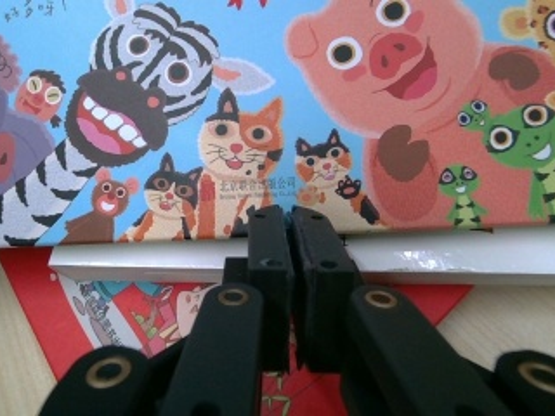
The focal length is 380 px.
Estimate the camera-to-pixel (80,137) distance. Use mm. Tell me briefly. It's about 98 millimetres away.
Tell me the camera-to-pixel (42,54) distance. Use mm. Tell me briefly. Estimated at 97 millimetres.
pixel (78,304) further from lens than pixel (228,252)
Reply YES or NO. YES
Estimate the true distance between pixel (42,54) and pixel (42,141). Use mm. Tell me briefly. 24 millimetres or so.
